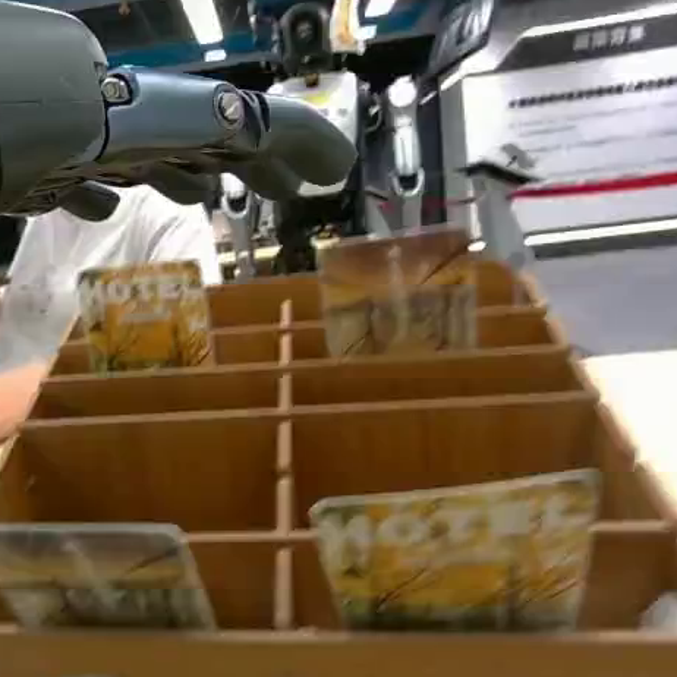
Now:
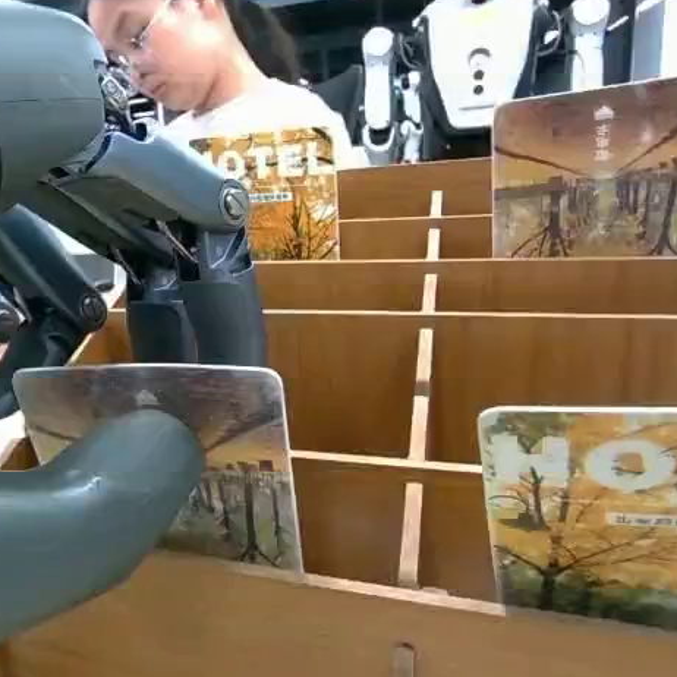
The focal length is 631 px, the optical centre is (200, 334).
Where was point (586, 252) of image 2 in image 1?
[395, 351]
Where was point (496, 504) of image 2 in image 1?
[331, 564]
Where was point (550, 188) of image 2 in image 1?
[364, 305]
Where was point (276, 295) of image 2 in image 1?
[165, 398]
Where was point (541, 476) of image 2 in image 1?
[355, 543]
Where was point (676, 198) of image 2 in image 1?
[449, 310]
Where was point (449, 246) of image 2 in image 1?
[297, 349]
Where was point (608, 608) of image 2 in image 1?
[416, 622]
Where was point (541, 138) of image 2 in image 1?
[353, 271]
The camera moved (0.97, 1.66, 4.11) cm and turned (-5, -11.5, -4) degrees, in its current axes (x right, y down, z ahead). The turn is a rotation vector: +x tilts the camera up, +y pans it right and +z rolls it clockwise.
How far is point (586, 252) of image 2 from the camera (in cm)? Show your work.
Match in image 1: (395, 351)
Lens distortion: small
Without the rotation = (395, 351) rotated by (5, 11.5, 4) degrees = (545, 314)
Shift in y = 314 - 252 = 62 px
Pixels from centre = 314 - 334 = -20 px
Depth = (focal length * move down - pixels from centre * move ahead) / shift = (631 * 1.66 - (-20) * 4.11) / 62 = (1047.46 - (-82.2)) / 62 = 1129.66 / 62 = 18.2 cm
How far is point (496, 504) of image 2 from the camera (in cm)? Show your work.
Match in image 1: (331, 564)
Lens distortion: small
Without the rotation = (331, 564) rotated by (5, 11.5, 4) degrees = (449, 529)
Shift in x = 449 - 496 = -47 px
Pixels from centre = 449 - 200 = 249 px
Depth = (focal length * move right - pixels from centre * move ahead) / shift = (631 * 0.97 - 249 * 4.11) / (-47) = (612.07 - 1023.39) / (-47) = -411.32 / (-47) = 8.8 cm
